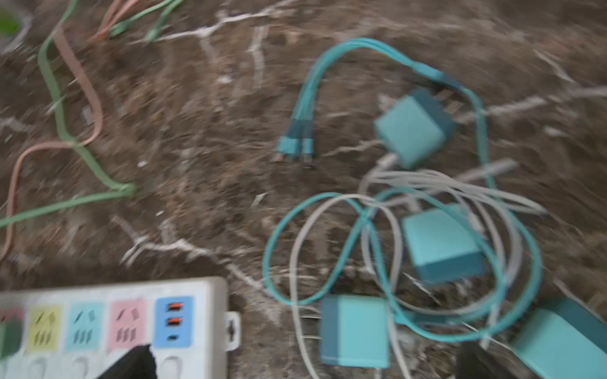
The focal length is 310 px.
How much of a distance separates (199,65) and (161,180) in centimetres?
12.1

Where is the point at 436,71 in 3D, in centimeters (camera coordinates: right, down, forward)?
(10.6, -8.8, 24.4)

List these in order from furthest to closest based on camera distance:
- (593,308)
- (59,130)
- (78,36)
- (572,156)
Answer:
(78,36) → (59,130) → (572,156) → (593,308)

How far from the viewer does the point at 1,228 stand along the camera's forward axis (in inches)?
13.51

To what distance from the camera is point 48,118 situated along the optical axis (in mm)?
365

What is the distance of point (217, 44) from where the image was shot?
1.070 feet

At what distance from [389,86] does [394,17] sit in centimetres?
6.6

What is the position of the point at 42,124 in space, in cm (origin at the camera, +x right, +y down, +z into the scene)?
(-31.2, -7.3, 36.6)

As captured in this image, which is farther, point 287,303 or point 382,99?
point 382,99

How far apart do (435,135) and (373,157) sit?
52mm

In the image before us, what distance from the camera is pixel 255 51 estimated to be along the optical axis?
1.022 feet

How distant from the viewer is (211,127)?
30.3cm

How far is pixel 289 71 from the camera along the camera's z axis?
0.969ft

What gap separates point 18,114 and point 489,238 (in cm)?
52.8

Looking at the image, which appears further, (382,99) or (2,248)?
(2,248)

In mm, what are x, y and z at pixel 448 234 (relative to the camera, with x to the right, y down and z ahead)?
(96, 28, 202)

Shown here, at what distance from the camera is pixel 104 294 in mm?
255

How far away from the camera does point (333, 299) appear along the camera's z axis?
21.2 centimetres

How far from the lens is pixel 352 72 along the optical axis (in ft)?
0.912

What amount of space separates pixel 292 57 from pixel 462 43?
0.495 feet

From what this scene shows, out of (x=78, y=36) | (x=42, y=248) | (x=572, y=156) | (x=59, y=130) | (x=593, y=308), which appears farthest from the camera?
(x=78, y=36)

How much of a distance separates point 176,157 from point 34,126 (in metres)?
0.212
